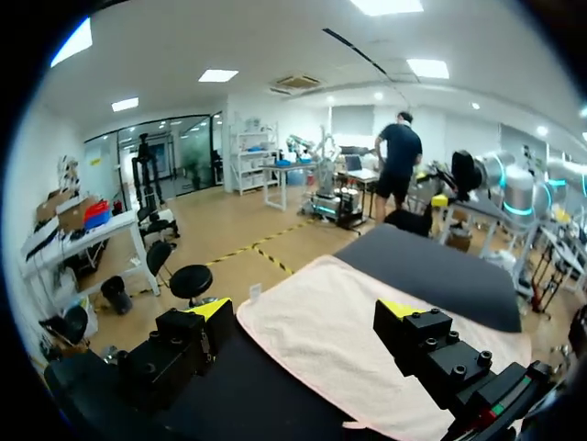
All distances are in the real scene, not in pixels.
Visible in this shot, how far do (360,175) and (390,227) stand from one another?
1425 millimetres

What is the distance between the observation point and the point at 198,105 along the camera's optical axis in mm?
3333

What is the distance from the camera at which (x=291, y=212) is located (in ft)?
9.631

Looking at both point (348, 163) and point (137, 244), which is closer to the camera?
point (137, 244)

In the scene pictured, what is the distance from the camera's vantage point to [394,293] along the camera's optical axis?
43.0 centimetres

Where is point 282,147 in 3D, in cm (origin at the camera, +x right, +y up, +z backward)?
(-42.6, 177.6, -405.4)

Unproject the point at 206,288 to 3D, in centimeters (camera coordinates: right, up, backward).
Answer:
(-55.7, -35.7, -101.3)

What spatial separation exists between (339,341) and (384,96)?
3.942 metres

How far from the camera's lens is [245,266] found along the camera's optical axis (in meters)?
1.742

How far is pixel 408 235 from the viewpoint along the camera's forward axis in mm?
721

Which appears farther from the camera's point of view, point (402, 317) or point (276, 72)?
point (276, 72)

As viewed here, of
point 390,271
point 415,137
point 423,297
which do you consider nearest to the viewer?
point 423,297

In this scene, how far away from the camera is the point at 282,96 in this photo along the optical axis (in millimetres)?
3572

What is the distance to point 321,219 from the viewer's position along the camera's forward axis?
106.95 inches

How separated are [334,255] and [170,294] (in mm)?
1477

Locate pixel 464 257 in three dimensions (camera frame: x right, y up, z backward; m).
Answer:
(0.631, -0.117, -0.549)

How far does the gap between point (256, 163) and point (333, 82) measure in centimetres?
225.7

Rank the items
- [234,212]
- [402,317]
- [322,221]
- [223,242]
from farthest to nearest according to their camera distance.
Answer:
[234,212]
[322,221]
[223,242]
[402,317]

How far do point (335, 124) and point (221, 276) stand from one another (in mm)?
4162

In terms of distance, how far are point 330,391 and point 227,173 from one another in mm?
4325

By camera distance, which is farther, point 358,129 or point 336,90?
point 358,129

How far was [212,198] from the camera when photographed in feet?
12.115

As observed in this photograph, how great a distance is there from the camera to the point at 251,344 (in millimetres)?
315
